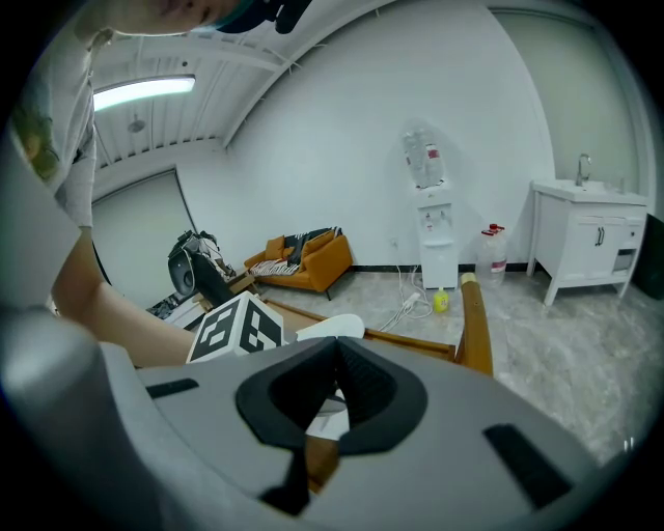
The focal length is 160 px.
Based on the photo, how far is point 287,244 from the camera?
7.819 feet

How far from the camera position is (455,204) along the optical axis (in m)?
1.078

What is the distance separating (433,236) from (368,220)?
710mm

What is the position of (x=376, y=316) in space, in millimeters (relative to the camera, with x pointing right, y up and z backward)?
(318, -448, -1227)

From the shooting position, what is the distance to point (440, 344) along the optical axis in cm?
24.1

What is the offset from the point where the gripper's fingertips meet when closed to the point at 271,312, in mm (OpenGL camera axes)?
(-63, -1, -49)

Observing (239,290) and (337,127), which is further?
(239,290)

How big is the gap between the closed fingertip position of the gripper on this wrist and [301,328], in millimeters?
346

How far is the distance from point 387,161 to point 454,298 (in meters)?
1.302

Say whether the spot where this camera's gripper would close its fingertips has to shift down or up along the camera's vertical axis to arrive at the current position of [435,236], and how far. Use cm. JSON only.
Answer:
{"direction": "up", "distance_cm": 24.5}

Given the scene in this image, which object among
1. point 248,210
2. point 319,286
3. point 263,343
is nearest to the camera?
point 263,343

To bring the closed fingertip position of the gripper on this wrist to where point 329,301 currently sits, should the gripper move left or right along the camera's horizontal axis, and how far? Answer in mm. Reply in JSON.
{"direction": "left", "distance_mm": 77}

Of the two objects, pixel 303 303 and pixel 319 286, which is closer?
pixel 319 286

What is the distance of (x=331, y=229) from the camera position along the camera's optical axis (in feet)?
6.074

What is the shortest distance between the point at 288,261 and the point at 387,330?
4.592 ft

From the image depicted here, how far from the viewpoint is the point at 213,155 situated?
6.773 feet

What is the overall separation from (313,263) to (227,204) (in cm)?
222.3

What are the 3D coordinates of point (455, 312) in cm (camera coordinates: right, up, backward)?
(86.8, -37.0, -95.9)

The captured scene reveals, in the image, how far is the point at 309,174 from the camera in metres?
1.709

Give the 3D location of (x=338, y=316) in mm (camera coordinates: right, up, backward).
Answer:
(4, -138, -382)

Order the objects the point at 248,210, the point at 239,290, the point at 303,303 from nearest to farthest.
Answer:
1. the point at 303,303
2. the point at 239,290
3. the point at 248,210

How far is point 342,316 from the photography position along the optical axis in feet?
1.232

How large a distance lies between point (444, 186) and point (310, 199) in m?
1.465

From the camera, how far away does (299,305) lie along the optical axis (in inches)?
67.75

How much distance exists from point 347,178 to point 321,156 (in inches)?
16.13

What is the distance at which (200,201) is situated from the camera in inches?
80.37

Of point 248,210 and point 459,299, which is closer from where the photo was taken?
point 459,299
